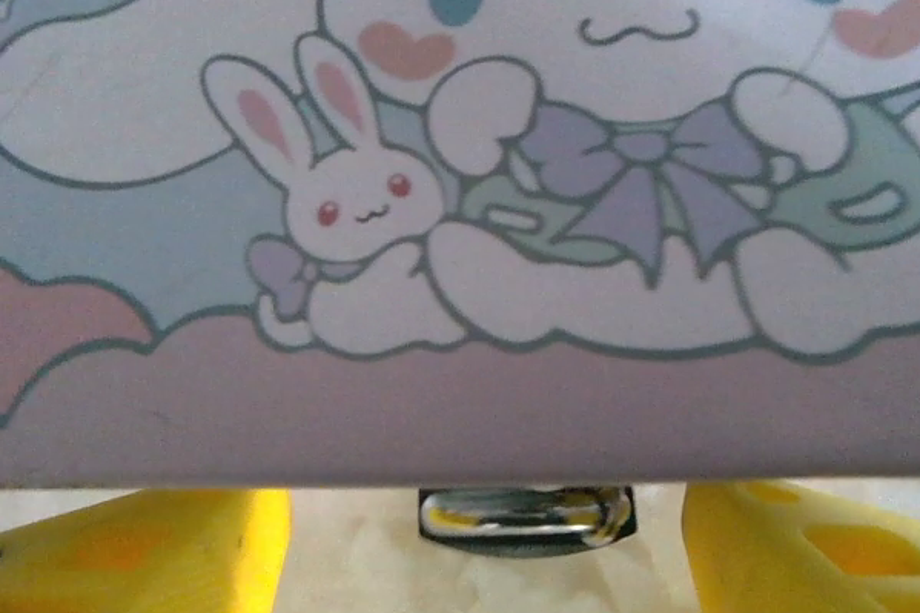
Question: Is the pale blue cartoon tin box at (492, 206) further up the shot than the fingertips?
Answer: yes

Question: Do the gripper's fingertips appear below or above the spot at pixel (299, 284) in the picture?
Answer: below

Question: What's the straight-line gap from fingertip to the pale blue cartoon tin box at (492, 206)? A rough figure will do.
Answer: 6 centimeters

